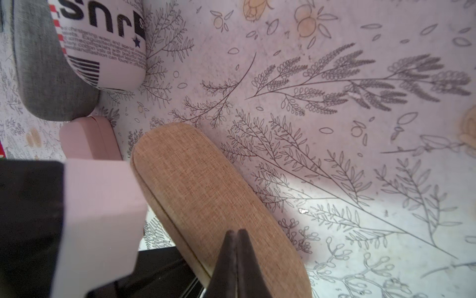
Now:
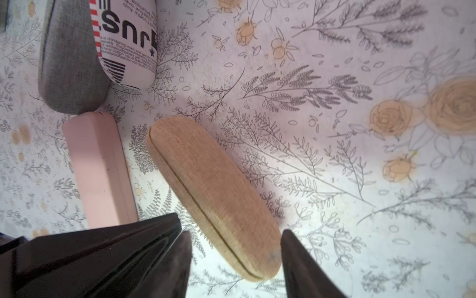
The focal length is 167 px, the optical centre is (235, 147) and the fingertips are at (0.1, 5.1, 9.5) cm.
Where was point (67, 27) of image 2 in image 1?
[33, 18]
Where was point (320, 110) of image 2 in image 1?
[371, 112]
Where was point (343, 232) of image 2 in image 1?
[399, 283]
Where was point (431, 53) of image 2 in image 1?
out of view
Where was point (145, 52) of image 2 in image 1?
[127, 42]
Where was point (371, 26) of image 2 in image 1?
out of view
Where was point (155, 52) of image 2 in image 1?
[141, 41]
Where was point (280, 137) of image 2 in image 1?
[307, 150]
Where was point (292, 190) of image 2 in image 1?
[323, 221]
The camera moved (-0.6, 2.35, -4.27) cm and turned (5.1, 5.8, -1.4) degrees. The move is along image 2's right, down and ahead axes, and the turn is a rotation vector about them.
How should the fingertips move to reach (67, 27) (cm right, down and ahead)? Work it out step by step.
Same point in image 1: (33, 18)
Lens distortion: small
With the camera's turn undone = (33, 18) rotated by (-5.1, -5.8, 1.4) degrees = (6, 20)
Parallax in x = 6 - 67 = -61 px
Pixels from centre = 6 - 235 = -229 px
Depth = (focal length × move right - pixels from centre × move ahead) / parallax = (167 × (-0.6) - (-229) × (-4.27)) / (-61) = (-100.2 - 977.83) / (-61) = -1078.03 / (-61) = 17.7 cm
Right of the camera ≈ -17.9 cm
Down from the camera ≈ -11.9 cm
From the fingertips = (right, down, depth) - fingertips = (-17.9, -11.9, 17.7) - (0.1, 5.1, 9.5) = (-18.0, -17.0, 8.2) cm
Would the fingertips close on that exact spot? no
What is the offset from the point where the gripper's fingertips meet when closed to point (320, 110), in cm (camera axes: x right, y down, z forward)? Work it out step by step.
Same point in image 1: (371, 112)
Lens distortion: small
With the camera's turn undone = (371, 112) rotated by (-5.1, -5.8, 1.4) degrees = (344, 132)
Parallax in x = 344 - 320 = 24 px
Pixels from centre = 344 - 235 = 109 px
Depth = (focal length × move right - pixels from centre × move ahead) / parallax = (167 × (-0.6) - 109 × (-4.27)) / 24 = (-100.2 - (-465.43)) / 24 = 365.23 / 24 = 15.2 cm
Right of the camera ≈ 7.8 cm
Down from the camera ≈ -3.1 cm
From the fingertips = (right, down, depth) - fingertips = (7.8, -3.1, 15.2) - (0.1, 5.1, 9.5) = (7.7, -8.2, 5.7) cm
Would the fingertips close on that exact spot? no
